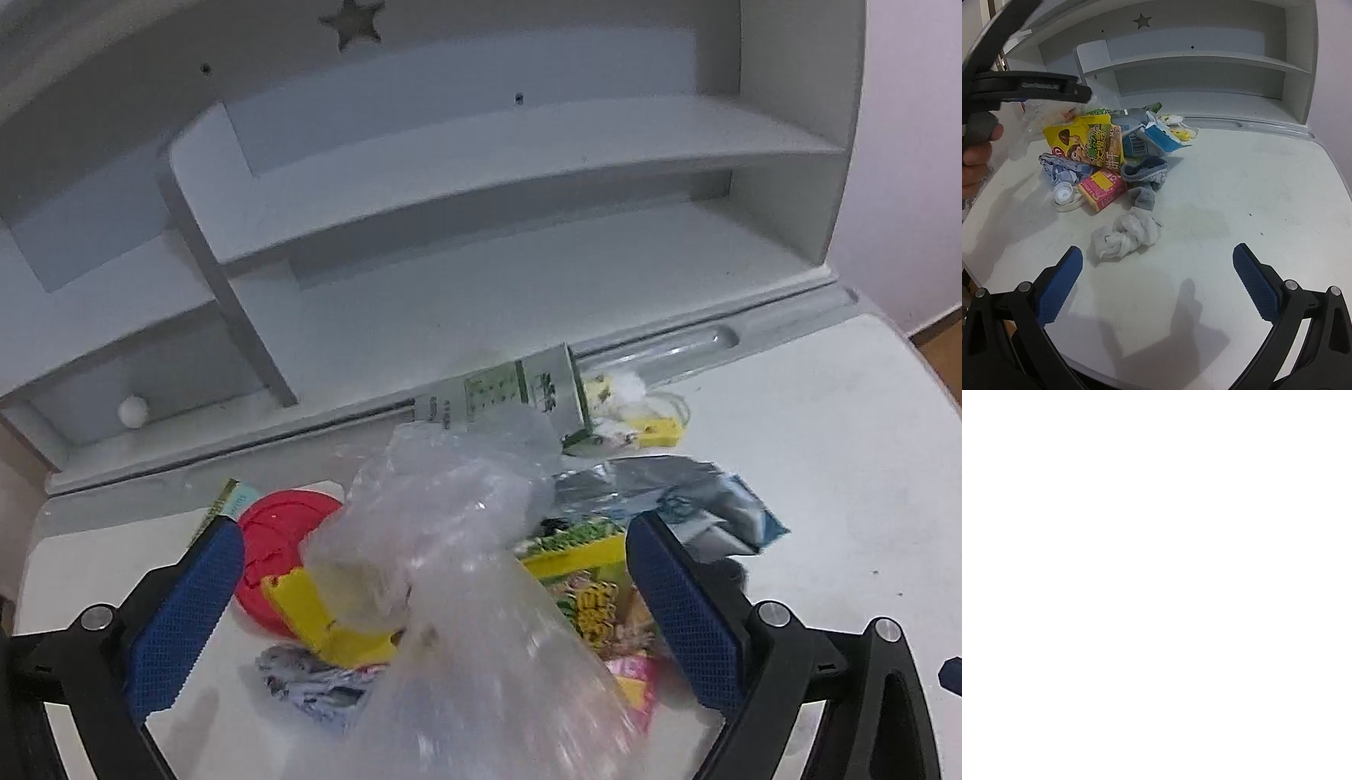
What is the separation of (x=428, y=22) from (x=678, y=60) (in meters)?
0.23

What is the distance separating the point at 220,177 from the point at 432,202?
0.14m

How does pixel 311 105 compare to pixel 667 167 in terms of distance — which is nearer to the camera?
pixel 667 167

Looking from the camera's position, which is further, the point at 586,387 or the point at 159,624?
the point at 586,387

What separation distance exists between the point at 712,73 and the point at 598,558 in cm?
45.3

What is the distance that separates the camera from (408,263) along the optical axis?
1.369 ft

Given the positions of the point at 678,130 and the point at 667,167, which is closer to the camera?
the point at 667,167

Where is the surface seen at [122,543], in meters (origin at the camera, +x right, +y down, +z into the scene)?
(-0.250, 0.112, 0.250)

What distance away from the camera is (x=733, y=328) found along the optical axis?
32.2cm

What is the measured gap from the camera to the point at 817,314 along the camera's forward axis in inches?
12.65

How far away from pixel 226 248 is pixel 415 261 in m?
0.21

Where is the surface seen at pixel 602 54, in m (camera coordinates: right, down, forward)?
(0.113, -0.283, 0.319)

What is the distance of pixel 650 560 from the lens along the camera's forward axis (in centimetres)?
10.1

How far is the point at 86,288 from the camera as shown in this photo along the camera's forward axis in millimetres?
294

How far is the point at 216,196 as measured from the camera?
0.23 meters

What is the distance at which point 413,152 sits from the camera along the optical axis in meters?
0.29

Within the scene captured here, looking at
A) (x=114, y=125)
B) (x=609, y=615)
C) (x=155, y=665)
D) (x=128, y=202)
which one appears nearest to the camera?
(x=155, y=665)

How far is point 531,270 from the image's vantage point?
38.9 cm

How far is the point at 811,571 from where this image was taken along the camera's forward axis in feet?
0.66

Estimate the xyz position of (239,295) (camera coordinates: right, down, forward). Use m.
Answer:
(-0.141, -0.056, 0.248)

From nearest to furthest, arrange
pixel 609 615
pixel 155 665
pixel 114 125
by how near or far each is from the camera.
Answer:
pixel 155 665
pixel 609 615
pixel 114 125

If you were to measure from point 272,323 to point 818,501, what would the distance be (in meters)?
0.38

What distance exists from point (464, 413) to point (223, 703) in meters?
0.22
